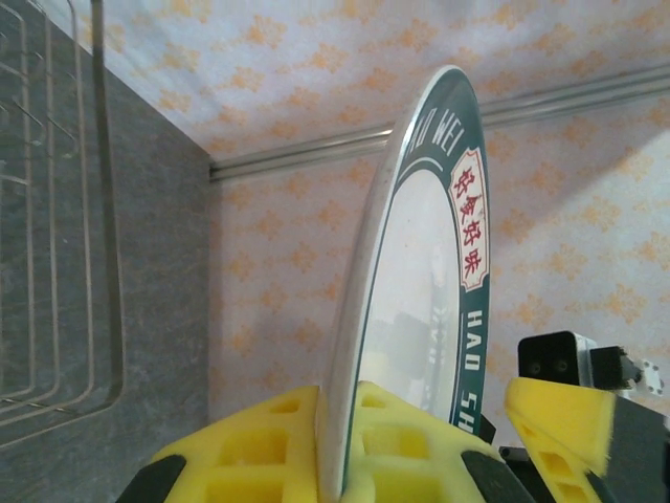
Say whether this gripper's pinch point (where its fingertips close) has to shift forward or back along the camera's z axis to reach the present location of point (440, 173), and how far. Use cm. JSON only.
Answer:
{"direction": "forward", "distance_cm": 5.8}

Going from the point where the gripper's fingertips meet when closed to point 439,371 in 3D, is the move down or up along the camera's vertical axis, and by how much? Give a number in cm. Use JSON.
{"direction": "down", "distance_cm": 1.9}

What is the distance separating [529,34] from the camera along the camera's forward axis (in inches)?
21.76

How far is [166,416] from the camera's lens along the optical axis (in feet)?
1.872

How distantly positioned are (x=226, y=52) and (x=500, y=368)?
60.4 centimetres

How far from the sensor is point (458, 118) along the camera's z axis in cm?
13.8

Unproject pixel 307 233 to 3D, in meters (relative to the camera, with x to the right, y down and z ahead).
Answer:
(-0.042, -0.036, 0.765)

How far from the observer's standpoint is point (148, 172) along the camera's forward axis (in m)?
0.602

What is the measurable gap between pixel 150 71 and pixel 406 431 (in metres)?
0.629

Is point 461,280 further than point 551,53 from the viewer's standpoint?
No

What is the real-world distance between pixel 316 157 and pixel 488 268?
0.611 m

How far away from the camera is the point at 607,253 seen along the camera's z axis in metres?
0.623

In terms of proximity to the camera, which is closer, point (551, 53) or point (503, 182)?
point (551, 53)

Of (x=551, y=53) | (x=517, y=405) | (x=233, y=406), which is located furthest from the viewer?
(x=233, y=406)

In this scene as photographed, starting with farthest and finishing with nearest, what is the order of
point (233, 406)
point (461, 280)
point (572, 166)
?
point (233, 406)
point (572, 166)
point (461, 280)

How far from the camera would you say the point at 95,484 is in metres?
0.443

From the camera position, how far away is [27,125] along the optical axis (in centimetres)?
42.3

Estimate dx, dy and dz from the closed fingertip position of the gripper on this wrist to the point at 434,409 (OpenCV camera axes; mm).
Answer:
(46, 35, 89)

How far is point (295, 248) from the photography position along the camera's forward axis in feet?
2.507

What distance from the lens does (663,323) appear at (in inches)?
22.91

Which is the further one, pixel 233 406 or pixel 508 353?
pixel 233 406

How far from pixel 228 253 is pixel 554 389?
0.701 m

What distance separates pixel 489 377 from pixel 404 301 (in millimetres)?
548

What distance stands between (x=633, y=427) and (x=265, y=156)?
28.63 inches

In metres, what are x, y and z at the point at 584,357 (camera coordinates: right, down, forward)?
(0.152, 0.063, 0.244)

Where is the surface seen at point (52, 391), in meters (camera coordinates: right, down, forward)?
(-0.279, 0.140, 0.411)

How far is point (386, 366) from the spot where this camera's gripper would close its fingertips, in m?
0.060
